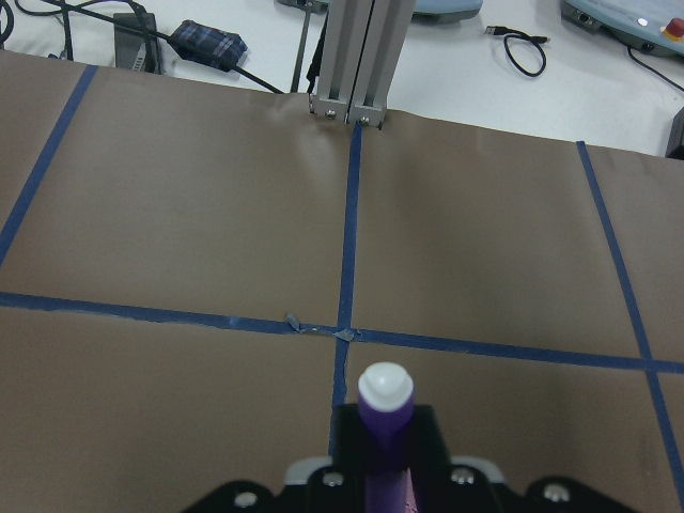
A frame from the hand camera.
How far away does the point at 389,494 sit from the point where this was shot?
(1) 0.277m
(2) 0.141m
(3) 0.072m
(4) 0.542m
2
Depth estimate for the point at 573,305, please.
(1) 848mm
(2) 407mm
2
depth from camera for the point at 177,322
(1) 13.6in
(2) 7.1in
1
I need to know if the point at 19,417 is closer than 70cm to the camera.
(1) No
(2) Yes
2
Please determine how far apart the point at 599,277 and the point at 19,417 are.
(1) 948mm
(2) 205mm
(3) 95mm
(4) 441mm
4
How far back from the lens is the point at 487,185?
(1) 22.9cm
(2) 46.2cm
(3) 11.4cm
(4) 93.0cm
2
